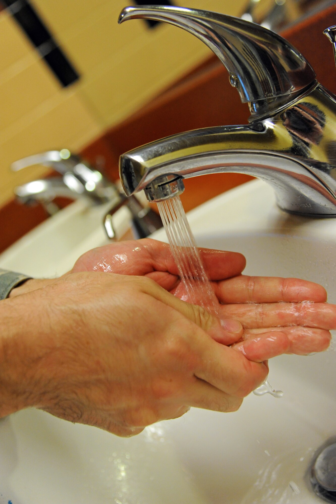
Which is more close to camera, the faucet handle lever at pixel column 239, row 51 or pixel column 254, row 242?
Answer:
faucet handle lever at pixel column 239, row 51
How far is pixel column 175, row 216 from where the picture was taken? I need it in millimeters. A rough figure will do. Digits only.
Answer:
381
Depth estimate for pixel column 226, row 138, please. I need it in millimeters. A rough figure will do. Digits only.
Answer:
352
